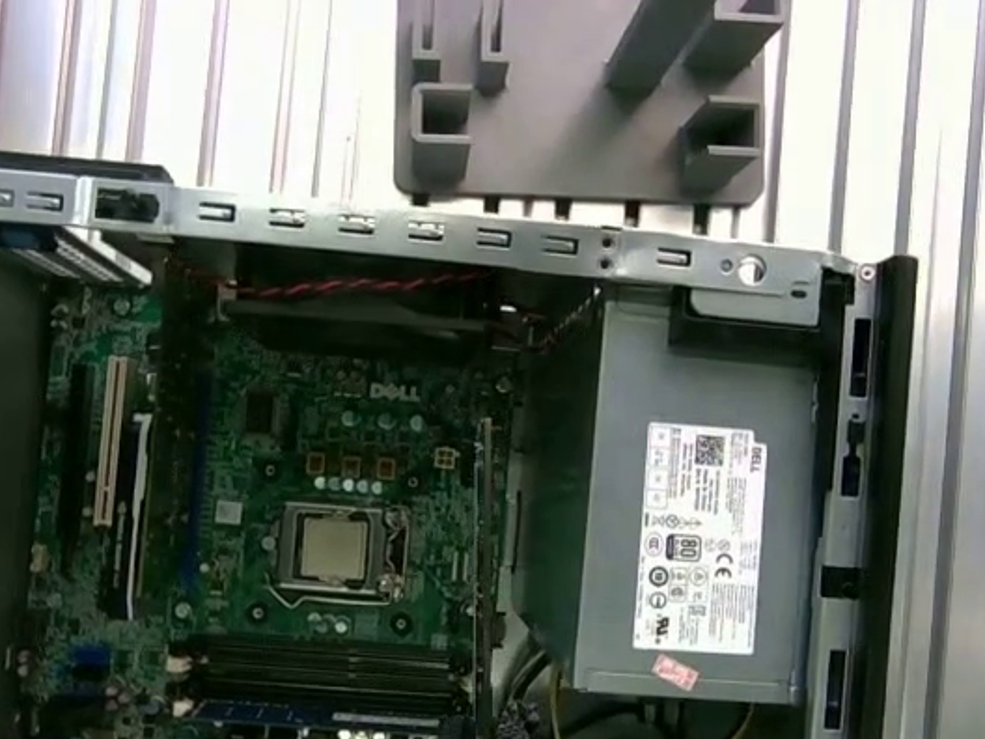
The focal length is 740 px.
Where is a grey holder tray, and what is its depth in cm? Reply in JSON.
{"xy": [618, 101], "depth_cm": 40.8}
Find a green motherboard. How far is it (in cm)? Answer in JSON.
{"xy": [241, 489], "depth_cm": 38.7}
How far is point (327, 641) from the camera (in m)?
0.39
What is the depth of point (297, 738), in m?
0.37
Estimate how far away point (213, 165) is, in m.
0.40
